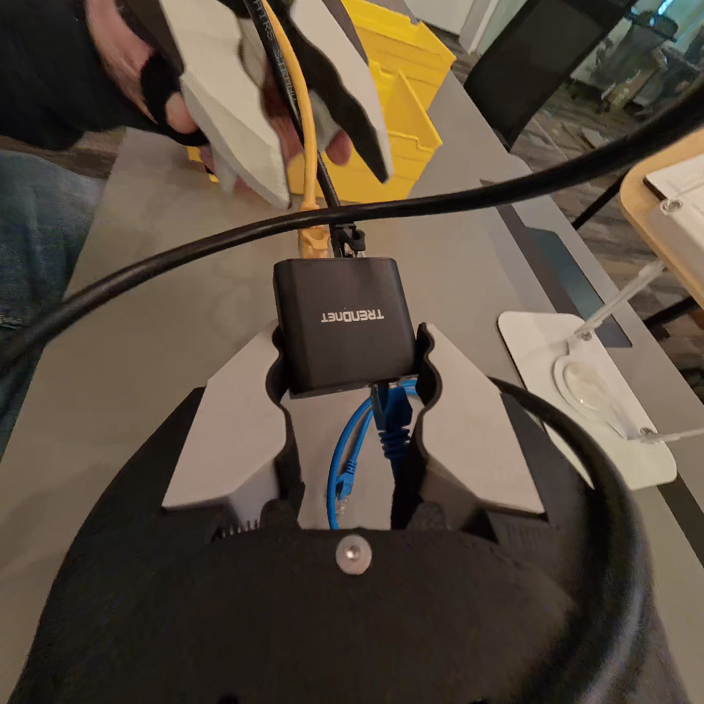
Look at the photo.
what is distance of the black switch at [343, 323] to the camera 10.9 cm
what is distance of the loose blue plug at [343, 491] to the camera 22.8 cm
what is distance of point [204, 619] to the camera 4.3 cm
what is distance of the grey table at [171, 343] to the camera 25.6 cm
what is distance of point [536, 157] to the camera 267.3 cm
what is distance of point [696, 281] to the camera 23.4 cm
